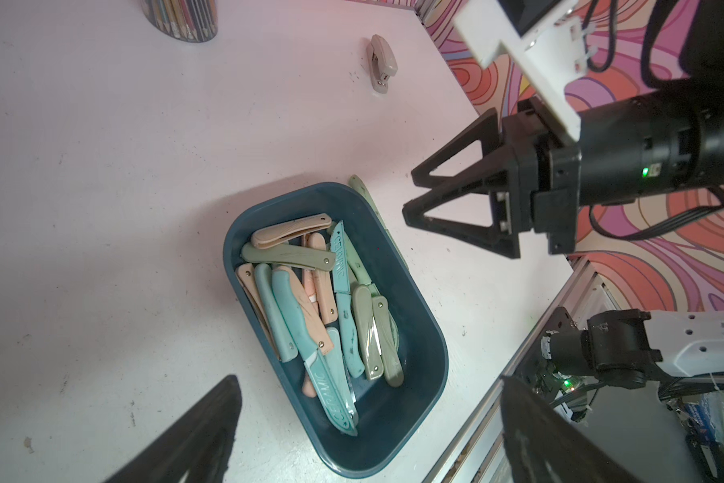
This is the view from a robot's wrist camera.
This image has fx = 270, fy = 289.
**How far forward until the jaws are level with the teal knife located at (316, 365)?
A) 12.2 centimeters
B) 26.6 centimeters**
A

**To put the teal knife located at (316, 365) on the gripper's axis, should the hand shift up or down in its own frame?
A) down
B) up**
A

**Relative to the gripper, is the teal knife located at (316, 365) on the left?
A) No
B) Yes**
B

